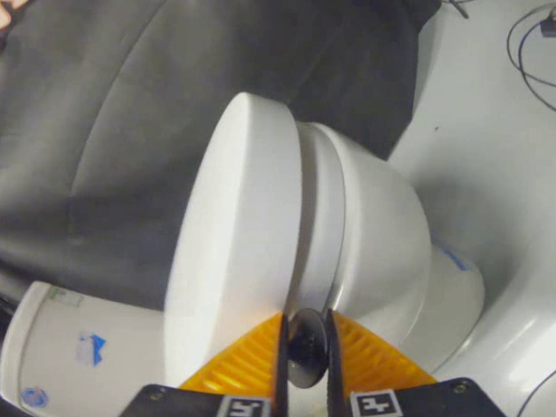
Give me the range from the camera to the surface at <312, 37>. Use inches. 21.2 in
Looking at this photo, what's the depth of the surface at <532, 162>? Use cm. 38.8 cm
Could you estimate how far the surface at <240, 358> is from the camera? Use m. 0.101 m
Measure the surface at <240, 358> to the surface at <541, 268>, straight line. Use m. 0.496 m
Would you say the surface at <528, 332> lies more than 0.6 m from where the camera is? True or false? false
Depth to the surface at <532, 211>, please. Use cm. 37.4 cm
